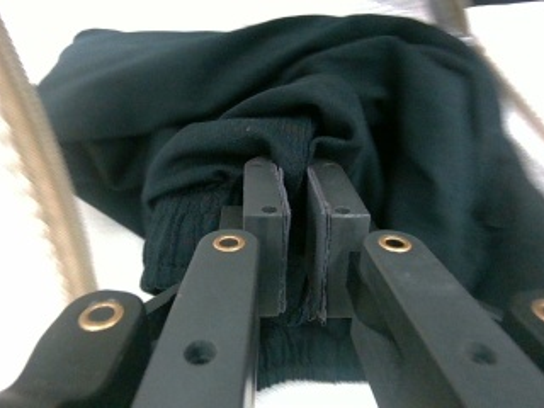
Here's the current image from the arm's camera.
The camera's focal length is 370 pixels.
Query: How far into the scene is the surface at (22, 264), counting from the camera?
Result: 6.8 inches
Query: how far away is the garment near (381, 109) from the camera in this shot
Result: 4.7 inches
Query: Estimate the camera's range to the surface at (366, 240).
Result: 2.9 inches
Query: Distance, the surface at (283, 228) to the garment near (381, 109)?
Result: 2.5 inches
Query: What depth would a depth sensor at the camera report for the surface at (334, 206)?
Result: 3.2 inches
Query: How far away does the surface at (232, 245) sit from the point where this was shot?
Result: 2.9 inches
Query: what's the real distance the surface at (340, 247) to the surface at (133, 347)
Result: 1.8 inches
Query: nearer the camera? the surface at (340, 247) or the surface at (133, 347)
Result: The surface at (133, 347)
